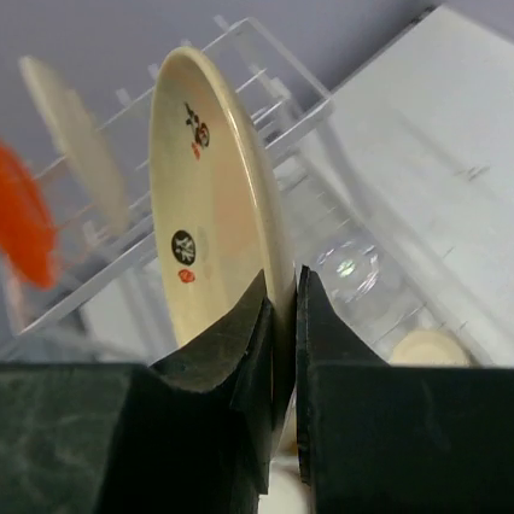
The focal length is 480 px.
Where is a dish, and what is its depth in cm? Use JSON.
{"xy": [70, 122], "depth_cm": 31.6}
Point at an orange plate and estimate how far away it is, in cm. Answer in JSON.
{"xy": [0, 188], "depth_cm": 33.1}
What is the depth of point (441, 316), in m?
0.503
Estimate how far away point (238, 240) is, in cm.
20.0
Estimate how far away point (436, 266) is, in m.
0.531
